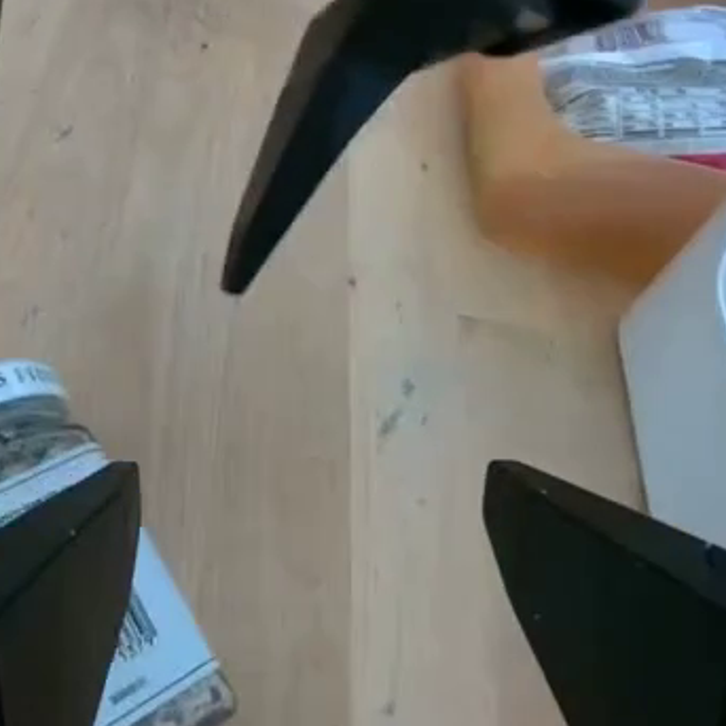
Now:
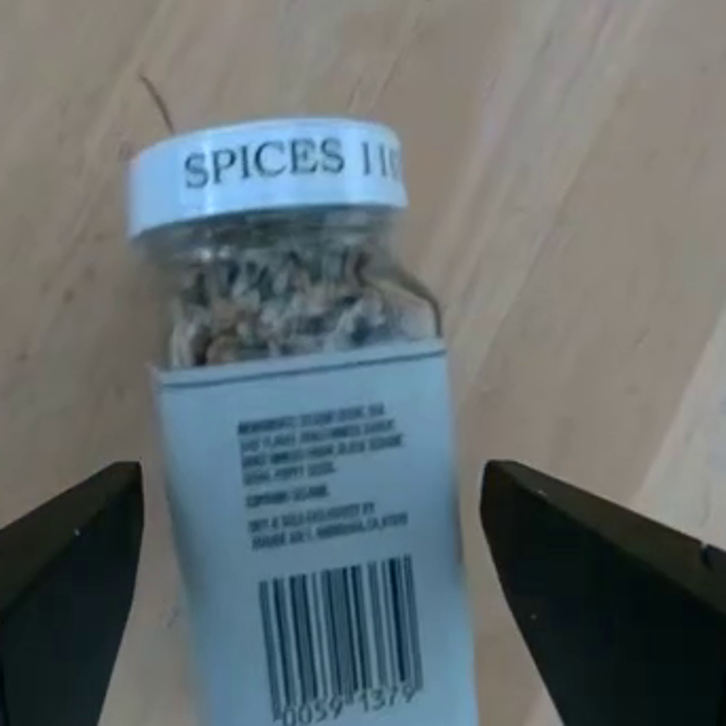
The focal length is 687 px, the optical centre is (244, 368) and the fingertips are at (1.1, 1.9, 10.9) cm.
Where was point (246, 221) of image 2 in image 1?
out of view
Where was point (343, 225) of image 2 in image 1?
[19, 410]
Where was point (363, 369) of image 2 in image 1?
[44, 474]
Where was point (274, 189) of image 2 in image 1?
out of view
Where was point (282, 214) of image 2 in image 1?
out of view
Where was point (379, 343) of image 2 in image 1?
[49, 459]
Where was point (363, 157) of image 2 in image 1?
[16, 375]
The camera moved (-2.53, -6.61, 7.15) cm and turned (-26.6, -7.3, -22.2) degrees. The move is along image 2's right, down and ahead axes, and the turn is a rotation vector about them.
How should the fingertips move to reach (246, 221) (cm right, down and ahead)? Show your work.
Match in image 1: out of view, so can't triangulate
Depth by eye ≈ 9.1 cm
Right of the camera = (x - centre x) * depth / focal length = (246 - 244) * 9.1 / 687 = 0.0 cm
Down from the camera = (y - centre y) * depth / focal length = (221 - 368) * 9.1 / 687 = -1.9 cm
Offset = (right, down, depth) - fingertips = (0.0, -1.9, 9.1) - (1.1, 1.9, 10.9) = (-1.1, -3.8, -1.8) cm
Between the fingers? no
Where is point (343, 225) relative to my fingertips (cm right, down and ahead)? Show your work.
Match in image 1: (19, 410)
Lens distortion: small
Without the rotation = (19, 410) rotated by (26.6, 7.3, 22.2) degrees = (159, 5)
Parallax in y = 5 - 225 = -220 px
Pixels from centre = 5 - 368 = -363 px
Depth = (focal length * move down - pixels from centre * move ahead) / parallax = (687 * (-6.61) - (-363) * 7.15) / (-220) = (-4541.07 - (-2595.45)) / (-220) = -1945.62 / (-220) = 8.8 cm
Right of the camera = (x - centre x) * depth / focal length = (343 - 244) * 8.8 / 687 = 1.3 cm
Down from the camera = (y - centre y) * depth / focal length = (225 - 368) * 8.8 / 687 = -1.8 cm
Offset = (right, down, depth) - fingertips = (1.3, -1.8, 8.8) - (1.1, 1.9, 10.9) = (0.2, -3.7, -2.1) cm
Between the fingers? no
